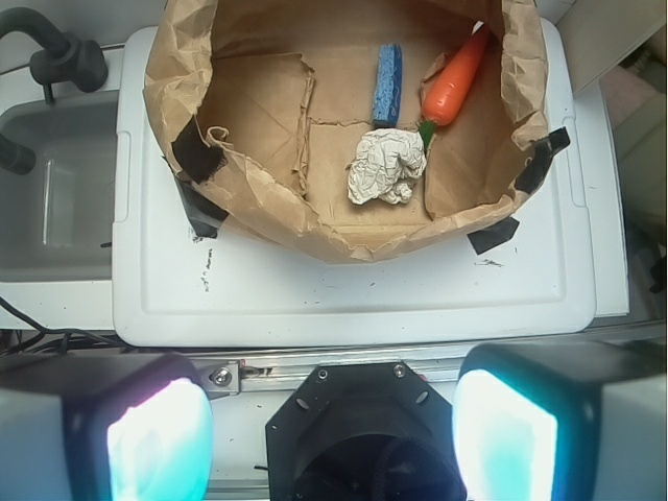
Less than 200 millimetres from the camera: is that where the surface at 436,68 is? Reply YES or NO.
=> NO
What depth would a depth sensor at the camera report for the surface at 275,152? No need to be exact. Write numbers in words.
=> Two hundred ninety-five millimetres
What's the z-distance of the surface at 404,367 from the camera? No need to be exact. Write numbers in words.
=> Two hundred sixty-eight millimetres
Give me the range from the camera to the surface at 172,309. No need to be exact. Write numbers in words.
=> Two hundred eighty-nine millimetres
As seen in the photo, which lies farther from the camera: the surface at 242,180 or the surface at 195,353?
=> The surface at 195,353
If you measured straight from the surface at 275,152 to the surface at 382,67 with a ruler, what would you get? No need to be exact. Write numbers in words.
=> One hundred thirteen millimetres
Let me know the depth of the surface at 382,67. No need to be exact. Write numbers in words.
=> Two hundred seventy-seven millimetres
